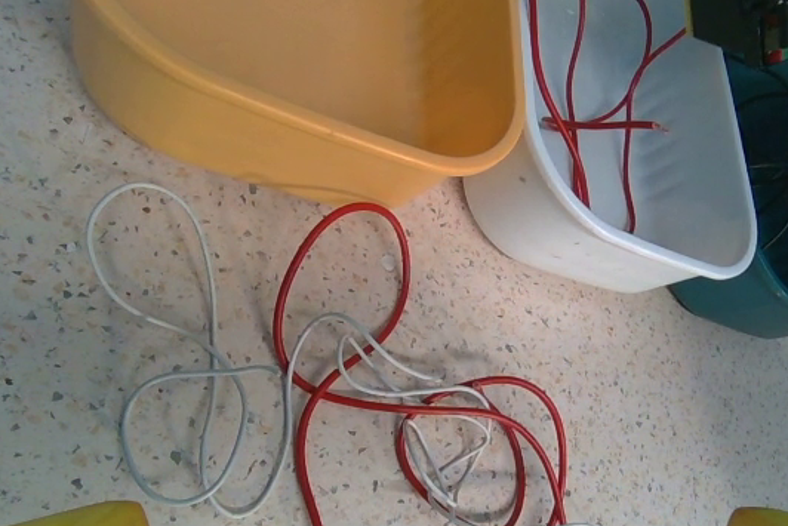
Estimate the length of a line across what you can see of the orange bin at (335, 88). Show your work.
True size ≈ 15.4 cm
Opposite edges: (88, 88), (522, 88)
Apparent size = 522 - 88 = 434 px
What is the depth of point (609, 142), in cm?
36.6
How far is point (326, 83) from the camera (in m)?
0.256
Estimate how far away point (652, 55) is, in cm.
37.4
